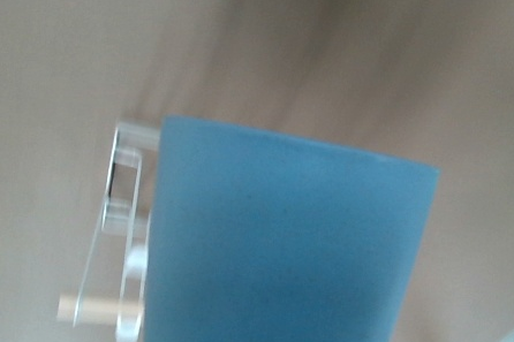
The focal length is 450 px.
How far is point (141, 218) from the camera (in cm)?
51.8
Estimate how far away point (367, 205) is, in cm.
9.6
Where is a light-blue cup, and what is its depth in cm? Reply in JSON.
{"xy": [284, 235], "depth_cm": 9.4}
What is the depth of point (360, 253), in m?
0.100
